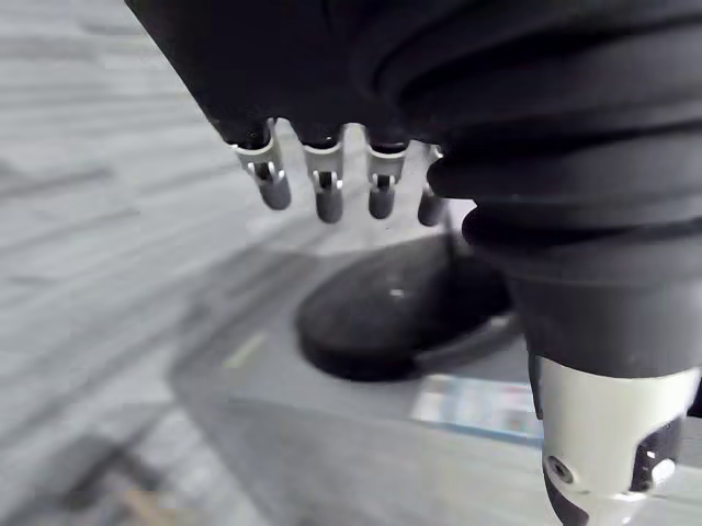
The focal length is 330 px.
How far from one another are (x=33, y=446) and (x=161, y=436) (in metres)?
0.194

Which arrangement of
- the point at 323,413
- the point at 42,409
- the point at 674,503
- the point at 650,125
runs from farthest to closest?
1. the point at 42,409
2. the point at 323,413
3. the point at 674,503
4. the point at 650,125

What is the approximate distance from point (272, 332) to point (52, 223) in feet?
1.281

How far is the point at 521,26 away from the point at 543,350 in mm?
63

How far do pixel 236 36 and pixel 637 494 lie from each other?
0.155m

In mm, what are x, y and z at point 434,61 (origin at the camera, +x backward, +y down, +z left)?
(-60, -39, -14)

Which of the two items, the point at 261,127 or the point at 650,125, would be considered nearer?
the point at 650,125

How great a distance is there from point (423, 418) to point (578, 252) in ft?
0.965

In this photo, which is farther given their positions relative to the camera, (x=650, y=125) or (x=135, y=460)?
(x=135, y=460)

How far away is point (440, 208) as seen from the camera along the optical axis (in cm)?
16.6

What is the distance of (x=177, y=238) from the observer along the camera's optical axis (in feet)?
2.293

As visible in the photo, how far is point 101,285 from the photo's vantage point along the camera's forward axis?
0.583 m

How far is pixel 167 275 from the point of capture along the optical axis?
2.223ft

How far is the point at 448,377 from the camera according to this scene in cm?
34.0

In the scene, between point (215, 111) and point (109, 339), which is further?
point (109, 339)

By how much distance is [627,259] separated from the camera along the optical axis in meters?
0.050

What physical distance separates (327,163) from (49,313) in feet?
1.979

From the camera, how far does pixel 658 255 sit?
0.049 meters

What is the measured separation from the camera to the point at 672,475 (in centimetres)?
21.7

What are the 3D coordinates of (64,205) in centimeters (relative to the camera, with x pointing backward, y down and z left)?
(-54.5, -11.3, 48.4)

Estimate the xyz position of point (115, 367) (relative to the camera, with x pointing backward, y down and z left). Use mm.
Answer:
(-592, 166, 433)

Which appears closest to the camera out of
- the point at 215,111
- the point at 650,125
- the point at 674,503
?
the point at 650,125

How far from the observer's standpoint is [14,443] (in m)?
0.476
